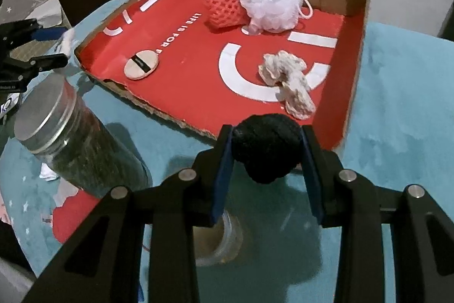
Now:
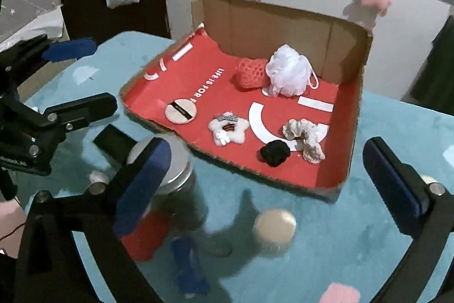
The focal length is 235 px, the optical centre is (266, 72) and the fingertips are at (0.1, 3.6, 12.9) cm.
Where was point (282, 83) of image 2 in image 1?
[261, 12]
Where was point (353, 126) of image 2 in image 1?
[356, 60]
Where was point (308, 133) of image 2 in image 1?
[290, 72]
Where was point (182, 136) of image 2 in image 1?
[136, 93]
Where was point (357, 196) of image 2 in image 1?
[373, 169]
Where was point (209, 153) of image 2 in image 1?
[158, 110]
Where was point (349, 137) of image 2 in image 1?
[351, 76]
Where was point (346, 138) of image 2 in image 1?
[349, 77]
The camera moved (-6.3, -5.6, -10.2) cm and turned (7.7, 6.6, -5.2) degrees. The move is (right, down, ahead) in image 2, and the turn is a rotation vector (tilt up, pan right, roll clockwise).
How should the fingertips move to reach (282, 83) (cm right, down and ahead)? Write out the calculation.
In image 1: (261, 12)
Lens distortion: small
Without the rotation = (261, 12) rotated by (-7.7, -6.6, 5.2) degrees = (238, 43)
Disparity in x = 238 - 282 = -44 px
Pixels from centre = 238 - 266 = -28 px
Depth = (focal length * move right - pixels from centre * move ahead) / disparity = (235 * (-6.3) - (-28) * (-10.2)) / (-44) = (-1480.5 - 285.6) / (-44) = -1766.1 / (-44) = 40.1 cm
Right of the camera = (x - centre x) * depth / focal length = (282 - 266) * 40.1 / 235 = 2.7 cm
Down from the camera = (y - centre y) * depth / focal length = (83 - 72) * 40.1 / 235 = 1.9 cm
Offset = (right, down, depth) - fingertips = (2.7, 1.9, 40.1) - (0.1, 3.6, 12.9) = (2.6, -1.7, 27.2) cm
Between the fingers? no
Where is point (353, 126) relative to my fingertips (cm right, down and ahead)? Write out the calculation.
In image 1: (356, 60)
Lens distortion: too large to triangulate
Depth by eye: about 29.4 cm
Right of the camera: about 11.7 cm
Down from the camera: about 7.3 cm
Offset = (right, down, depth) - fingertips = (11.7, 7.3, 29.4) - (0.1, 3.6, 12.9) = (11.6, 3.7, 16.5) cm
Between the fingers? no
